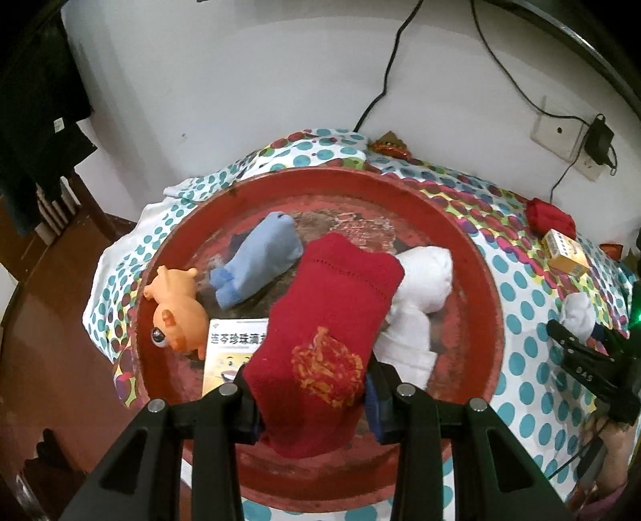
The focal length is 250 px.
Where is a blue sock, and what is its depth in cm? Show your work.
Pixel: (272, 247)
Edges: (218, 301), (294, 225)
Apparent size = √((294 - 218)² + (301 - 225)²) = 107 px
True size ≈ 8.9 cm
Depth = focal length · true size / apparent size = 250 · 8.9 / 107 = 20.8 cm
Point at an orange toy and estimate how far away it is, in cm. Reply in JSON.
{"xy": [181, 322], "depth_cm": 15.5}
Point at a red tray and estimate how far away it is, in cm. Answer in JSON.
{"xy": [375, 210], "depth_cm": 27.7}
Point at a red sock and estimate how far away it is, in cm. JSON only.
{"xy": [305, 375], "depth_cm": 8.2}
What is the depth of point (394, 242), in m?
0.25
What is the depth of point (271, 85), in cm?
33.4
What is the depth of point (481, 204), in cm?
29.1
